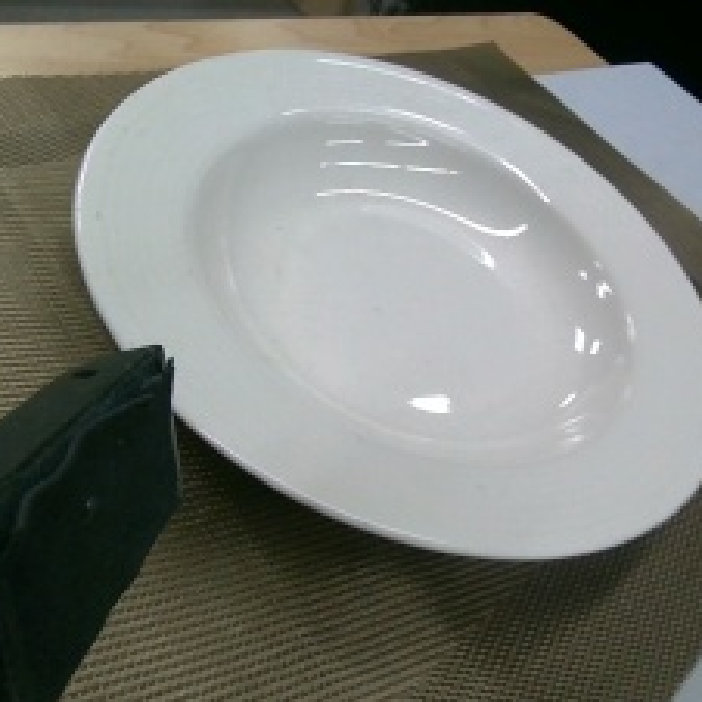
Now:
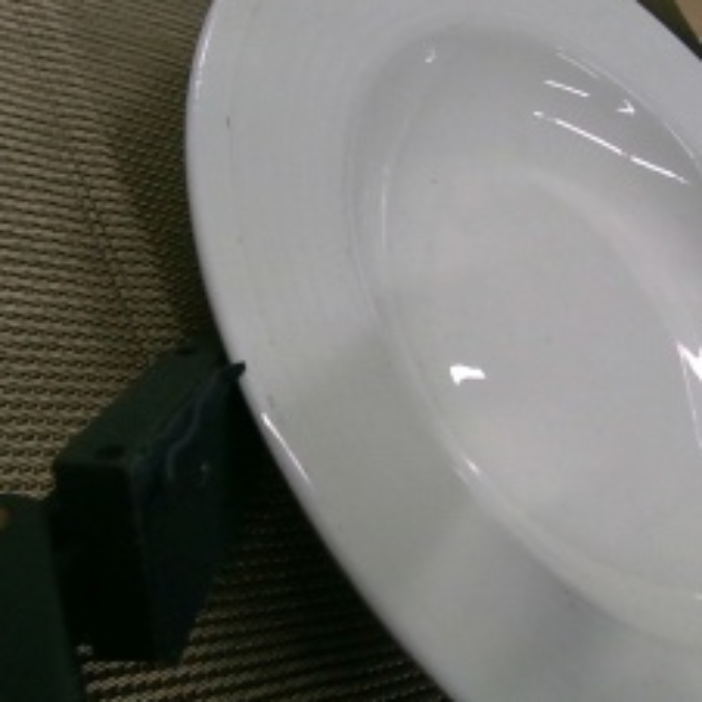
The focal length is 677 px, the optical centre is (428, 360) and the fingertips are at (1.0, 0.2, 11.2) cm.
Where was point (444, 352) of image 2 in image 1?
[297, 331]
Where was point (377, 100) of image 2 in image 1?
[213, 184]
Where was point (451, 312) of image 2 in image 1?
[300, 306]
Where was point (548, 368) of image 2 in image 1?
[389, 329]
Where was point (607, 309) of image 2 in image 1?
[440, 281]
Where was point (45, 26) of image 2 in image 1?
[4, 198]
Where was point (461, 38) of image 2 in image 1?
[270, 131]
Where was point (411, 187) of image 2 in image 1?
[260, 235]
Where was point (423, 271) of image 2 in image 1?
[275, 285]
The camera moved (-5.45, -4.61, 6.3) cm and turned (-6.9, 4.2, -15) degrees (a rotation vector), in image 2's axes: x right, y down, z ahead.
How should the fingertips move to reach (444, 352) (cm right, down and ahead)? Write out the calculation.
Match in image 1: (297, 331)
Lens distortion: small
With the camera's turn undone = (297, 331) rotated by (6.9, -4.2, 15) degrees = (266, 207)
Disparity in x = 266 - 444 = -178 px
Pixels from centre = 266 - 428 = -162 px
Depth = (focal length * move right - pixels from centre * move ahead) / disparity = (677 * (-5.45) - (-162) * 6.3) / (-178) = (-3689.65 - (-1020.6)) / (-178) = -2669.05 / (-178) = 15.0 cm
Right of the camera = (x - centre x) * depth / focal length = (444 - 428) * 15.0 / 677 = 0.4 cm
Down from the camera = (y - centre y) * depth / focal length = (352 - 360) * 15.0 / 677 = -0.2 cm
From the fingertips = (right, down, depth) - fingertips = (0.4, -0.2, 15.0) - (1.0, 0.2, 11.2) = (-0.6, -0.4, 3.8) cm
Between the fingers? no
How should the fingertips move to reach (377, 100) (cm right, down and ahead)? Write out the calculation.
Match in image 1: (213, 184)
Lens distortion: small
With the camera's turn undone = (213, 184) rotated by (6.9, -4.2, 15) degrees = (215, 28)
Disparity in x = 215 - 377 = -162 px
Pixels from centre = 215 - 428 = -213 px
Depth = (focal length * move right - pixels from centre * move ahead) / disparity = (677 * (-5.45) - (-213) * 6.3) / (-162) = (-3689.65 - (-1341.9)) / (-162) = -2347.75 / (-162) = 14.5 cm
Right of the camera = (x - centre x) * depth / focal length = (377 - 428) * 14.5 / 677 = -1.1 cm
Down from the camera = (y - centre y) * depth / focal length = (100 - 360) * 14.5 / 677 = -5.6 cm
From the fingertips = (right, down, depth) - fingertips = (-1.1, -5.6, 14.5) - (1.0, 0.2, 11.2) = (-2.1, -5.8, 3.3) cm
Between the fingers? no
